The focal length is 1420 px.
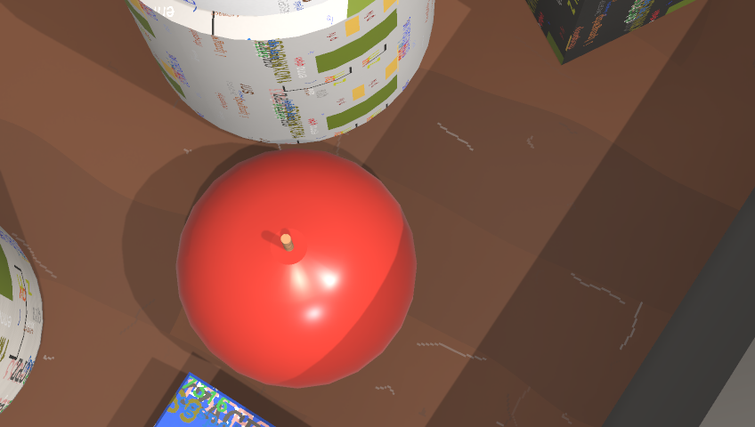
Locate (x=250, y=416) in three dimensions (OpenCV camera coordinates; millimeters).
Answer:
(-34, 55, 385)

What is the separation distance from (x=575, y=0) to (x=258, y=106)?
0.299 ft

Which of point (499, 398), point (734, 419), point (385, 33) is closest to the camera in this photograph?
point (734, 419)

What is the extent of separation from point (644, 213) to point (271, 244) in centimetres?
12.4

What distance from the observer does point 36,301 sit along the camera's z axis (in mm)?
410

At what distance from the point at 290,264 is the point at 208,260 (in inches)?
0.89

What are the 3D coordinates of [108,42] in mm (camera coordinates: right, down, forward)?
(-83, -53, 438)

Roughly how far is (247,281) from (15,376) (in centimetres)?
8.4

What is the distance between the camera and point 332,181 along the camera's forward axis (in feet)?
1.218

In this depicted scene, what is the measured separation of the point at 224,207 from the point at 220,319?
2.9cm

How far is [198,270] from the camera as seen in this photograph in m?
0.370

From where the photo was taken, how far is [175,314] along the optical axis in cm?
42.0

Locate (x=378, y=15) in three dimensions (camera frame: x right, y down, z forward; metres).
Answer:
(0.000, -0.048, 0.346)

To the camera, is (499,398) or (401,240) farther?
(499,398)

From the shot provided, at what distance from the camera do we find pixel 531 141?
42.9 cm

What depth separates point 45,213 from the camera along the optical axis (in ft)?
1.400

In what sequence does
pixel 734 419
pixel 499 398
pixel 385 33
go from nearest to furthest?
pixel 734 419, pixel 385 33, pixel 499 398

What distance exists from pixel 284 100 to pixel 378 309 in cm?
6.2

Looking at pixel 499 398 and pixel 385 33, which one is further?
pixel 499 398

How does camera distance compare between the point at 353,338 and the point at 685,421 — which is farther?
the point at 353,338

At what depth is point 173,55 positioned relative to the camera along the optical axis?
14.54 inches

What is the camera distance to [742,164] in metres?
0.427

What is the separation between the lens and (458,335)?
1.369 ft
